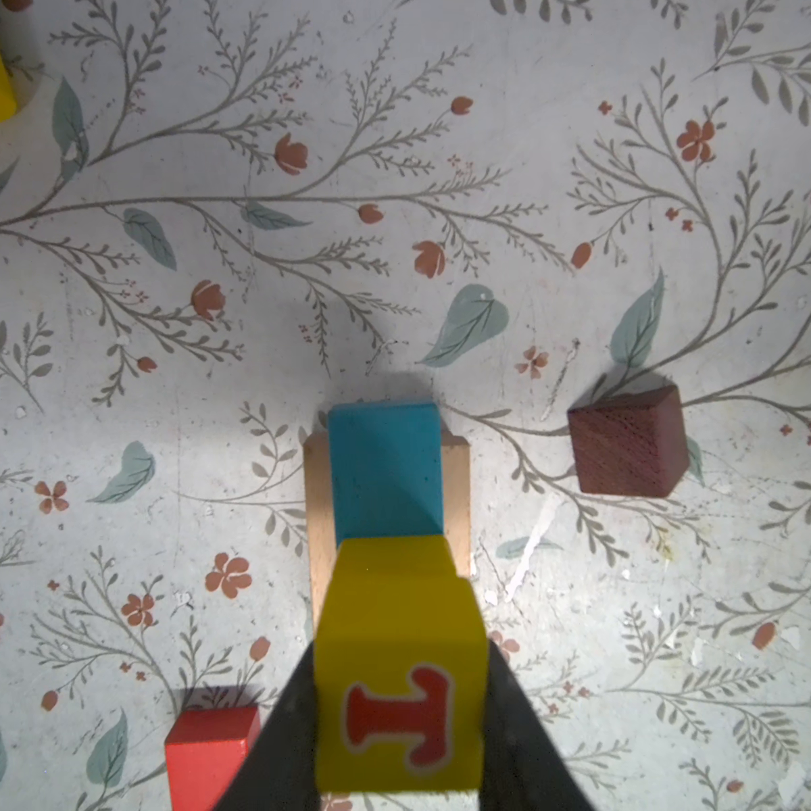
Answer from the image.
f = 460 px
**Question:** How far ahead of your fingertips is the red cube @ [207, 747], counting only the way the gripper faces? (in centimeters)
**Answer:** 3.3 cm

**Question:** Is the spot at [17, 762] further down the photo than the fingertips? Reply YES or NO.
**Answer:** YES

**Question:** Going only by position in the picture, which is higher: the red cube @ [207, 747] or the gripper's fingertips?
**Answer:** the gripper's fingertips

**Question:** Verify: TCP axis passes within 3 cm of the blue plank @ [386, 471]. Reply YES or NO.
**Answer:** YES

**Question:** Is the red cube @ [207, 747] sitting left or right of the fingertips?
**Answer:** left

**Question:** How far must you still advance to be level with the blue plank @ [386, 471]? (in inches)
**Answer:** 1.5 in

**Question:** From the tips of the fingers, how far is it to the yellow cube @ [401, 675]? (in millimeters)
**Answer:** 18 mm

